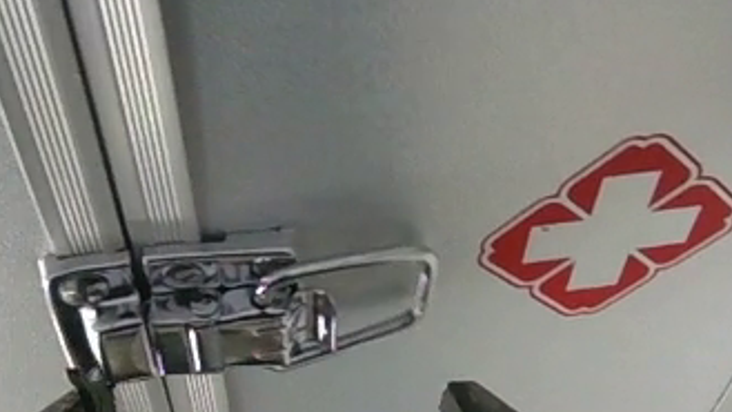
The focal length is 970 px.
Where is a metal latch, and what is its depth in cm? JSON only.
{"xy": [230, 306], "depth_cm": 13.7}
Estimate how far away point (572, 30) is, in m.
0.117
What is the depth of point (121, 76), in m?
0.112
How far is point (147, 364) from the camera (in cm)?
14.0
